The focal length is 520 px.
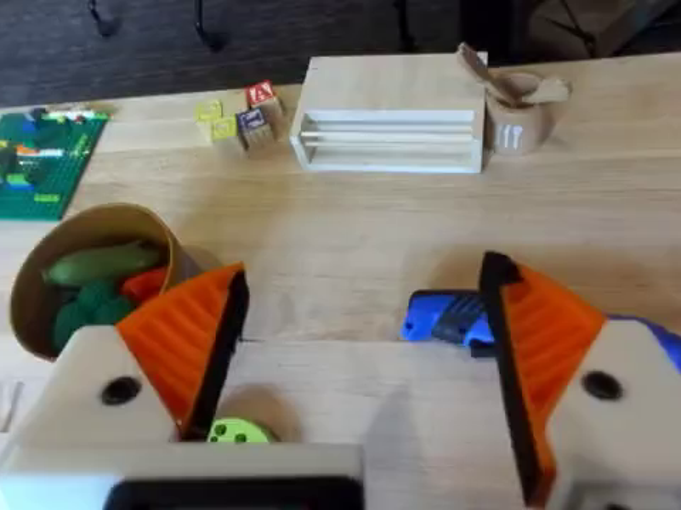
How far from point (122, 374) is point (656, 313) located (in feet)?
1.405

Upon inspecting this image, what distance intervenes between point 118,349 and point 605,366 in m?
0.114

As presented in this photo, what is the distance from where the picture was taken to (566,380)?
0.383 feet

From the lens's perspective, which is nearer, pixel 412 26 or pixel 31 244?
pixel 31 244

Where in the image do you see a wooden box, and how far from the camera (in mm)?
[392, 115], 504 mm

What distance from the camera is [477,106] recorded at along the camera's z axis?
0.486 meters

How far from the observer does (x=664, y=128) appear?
0.496 m

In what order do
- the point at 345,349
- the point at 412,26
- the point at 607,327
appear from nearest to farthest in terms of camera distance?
the point at 607,327 → the point at 345,349 → the point at 412,26

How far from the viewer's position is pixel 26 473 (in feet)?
0.313

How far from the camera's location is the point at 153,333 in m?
0.137

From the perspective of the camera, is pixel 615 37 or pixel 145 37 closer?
pixel 615 37

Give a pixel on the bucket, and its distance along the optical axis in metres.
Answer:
(92, 276), 0.444 metres

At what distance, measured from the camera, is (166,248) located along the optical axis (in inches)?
18.77

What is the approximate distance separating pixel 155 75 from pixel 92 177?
1270 millimetres

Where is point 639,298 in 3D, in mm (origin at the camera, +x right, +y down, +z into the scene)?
(247, 36, 427)

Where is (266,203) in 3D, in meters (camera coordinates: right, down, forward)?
(-0.078, -0.054, 0.543)

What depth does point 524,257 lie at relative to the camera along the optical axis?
462 mm

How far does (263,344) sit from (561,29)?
1328mm

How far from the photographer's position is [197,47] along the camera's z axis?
1.752 meters
